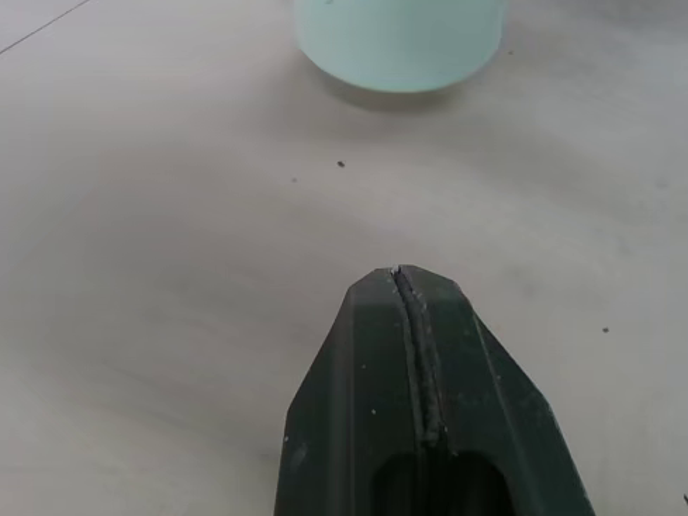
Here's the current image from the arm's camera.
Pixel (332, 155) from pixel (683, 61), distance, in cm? Roughly 16.1 centimeters.
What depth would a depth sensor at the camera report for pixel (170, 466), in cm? Somewhere near 13.3 centimeters.
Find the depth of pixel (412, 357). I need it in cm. Around 6.9 centimeters.
